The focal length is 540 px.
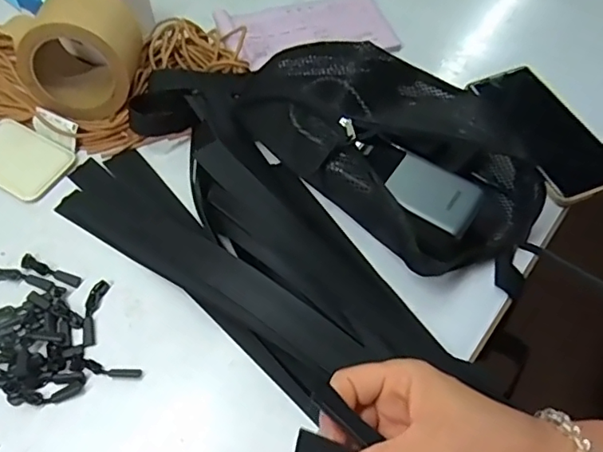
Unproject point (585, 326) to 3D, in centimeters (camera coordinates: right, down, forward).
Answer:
(52.5, 18.8, 104.3)

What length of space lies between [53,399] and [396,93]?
0.402 m

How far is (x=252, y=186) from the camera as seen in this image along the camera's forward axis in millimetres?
461

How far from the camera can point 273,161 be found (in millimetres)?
516

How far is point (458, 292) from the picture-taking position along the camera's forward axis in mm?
452

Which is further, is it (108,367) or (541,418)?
(108,367)

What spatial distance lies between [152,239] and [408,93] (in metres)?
0.280

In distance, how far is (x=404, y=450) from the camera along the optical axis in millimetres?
271

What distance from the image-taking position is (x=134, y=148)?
0.531 metres

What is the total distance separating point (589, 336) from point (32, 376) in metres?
0.989

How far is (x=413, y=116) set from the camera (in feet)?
1.753

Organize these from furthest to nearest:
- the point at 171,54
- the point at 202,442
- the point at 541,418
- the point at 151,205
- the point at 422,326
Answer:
the point at 171,54 → the point at 151,205 → the point at 422,326 → the point at 202,442 → the point at 541,418

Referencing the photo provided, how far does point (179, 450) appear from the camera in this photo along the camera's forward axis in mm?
376

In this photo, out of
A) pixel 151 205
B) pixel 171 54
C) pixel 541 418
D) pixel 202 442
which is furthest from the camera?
pixel 171 54

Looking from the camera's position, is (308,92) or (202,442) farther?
(308,92)

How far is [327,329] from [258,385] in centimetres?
6.8

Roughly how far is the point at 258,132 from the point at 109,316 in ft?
0.727

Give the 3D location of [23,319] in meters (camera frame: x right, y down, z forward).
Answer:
(-0.226, 0.076, 0.421)

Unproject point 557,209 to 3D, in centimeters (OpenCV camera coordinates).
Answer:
(22.9, -1.5, 50.6)

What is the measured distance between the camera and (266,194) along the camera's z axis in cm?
45.9

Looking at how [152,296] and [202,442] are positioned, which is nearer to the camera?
[202,442]

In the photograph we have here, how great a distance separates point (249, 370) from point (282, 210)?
13.5 centimetres

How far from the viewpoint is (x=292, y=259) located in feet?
1.409
